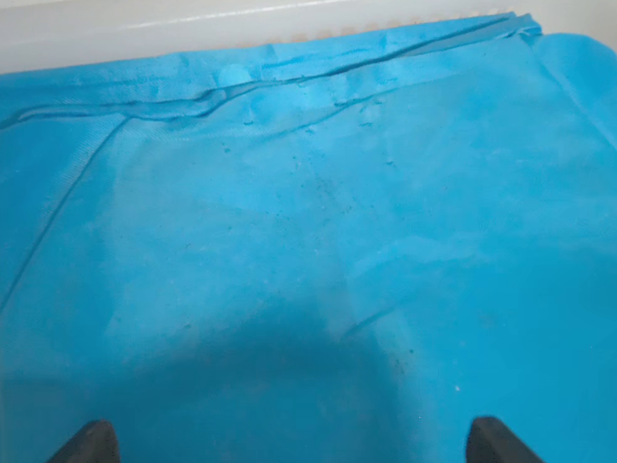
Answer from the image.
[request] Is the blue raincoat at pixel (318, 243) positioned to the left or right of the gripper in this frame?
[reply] Right
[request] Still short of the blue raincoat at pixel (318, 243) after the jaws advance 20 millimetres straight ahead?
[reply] Yes
